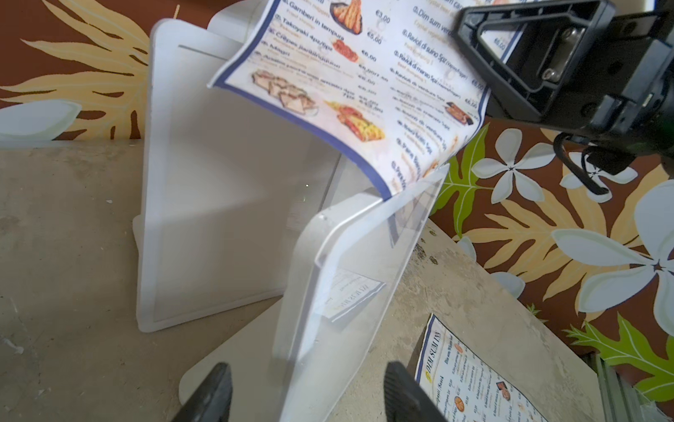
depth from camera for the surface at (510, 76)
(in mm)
189 mm
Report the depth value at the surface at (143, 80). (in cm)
37 cm
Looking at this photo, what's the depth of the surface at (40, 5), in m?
0.26 m
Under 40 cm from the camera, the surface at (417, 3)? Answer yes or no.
yes
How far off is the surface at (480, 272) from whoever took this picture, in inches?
24 in
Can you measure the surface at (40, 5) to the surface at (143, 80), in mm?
118 mm
